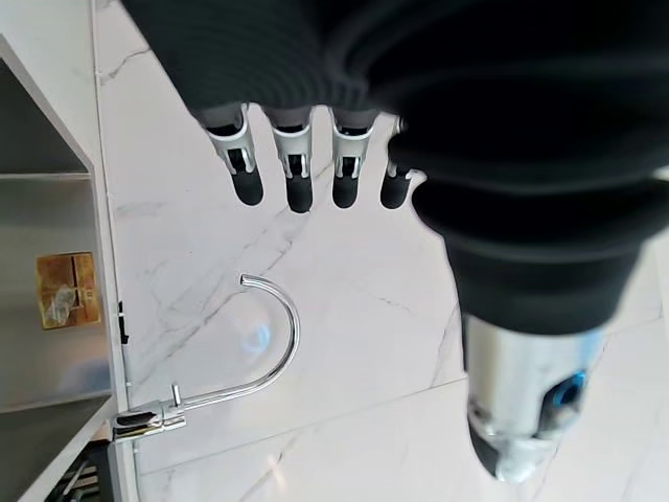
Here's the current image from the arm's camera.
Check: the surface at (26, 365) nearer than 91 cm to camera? yes
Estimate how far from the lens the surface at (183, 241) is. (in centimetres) 63.6 cm or so.
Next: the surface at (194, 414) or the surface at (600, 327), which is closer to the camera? That's the surface at (600, 327).
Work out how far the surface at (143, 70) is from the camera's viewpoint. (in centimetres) Close to 63.2 cm.
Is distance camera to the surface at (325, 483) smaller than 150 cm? yes
